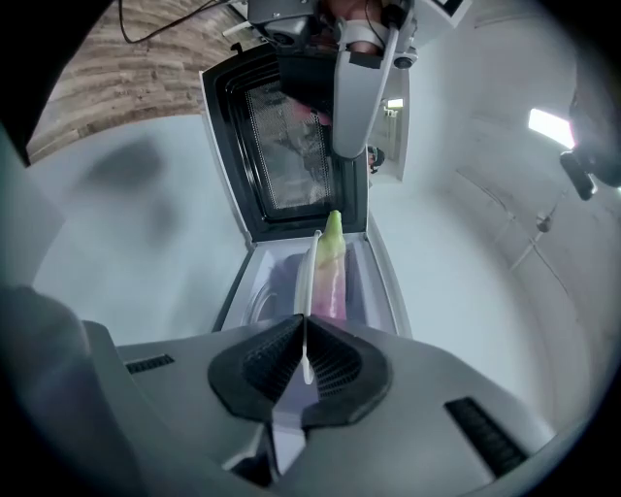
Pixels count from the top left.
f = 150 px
Q1. How far does the eggplant @ (331, 267) lie from the point of view of this shot?
A1. ~0.13 m

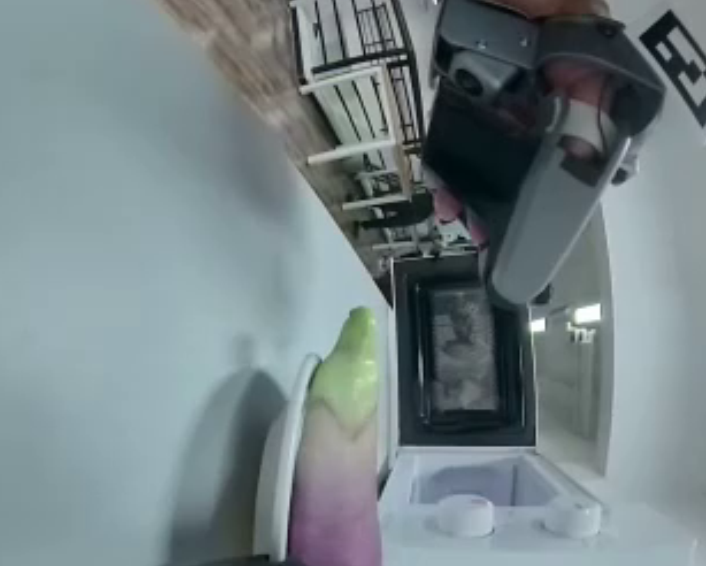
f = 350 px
Q2. How far does the eggplant @ (334, 477) lie from the point of view of this shot?
A2. ~0.11 m

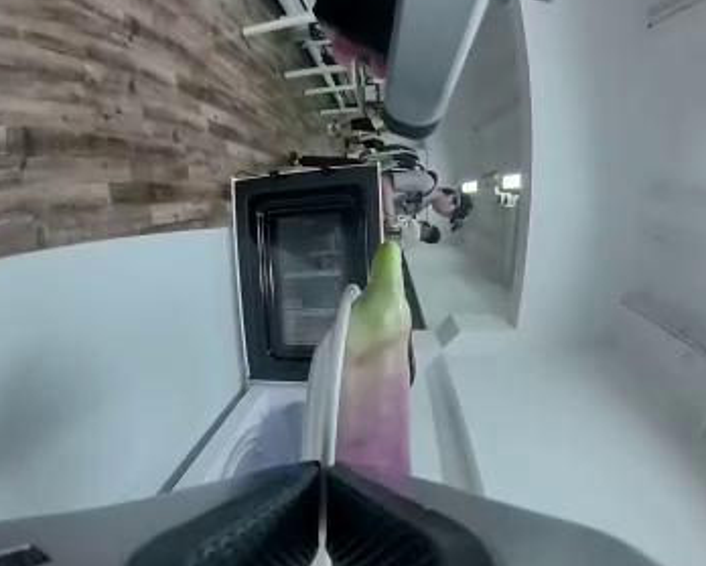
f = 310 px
Q3. How far does the eggplant @ (380, 382) lie from the point of view of this shot?
A3. ~0.13 m

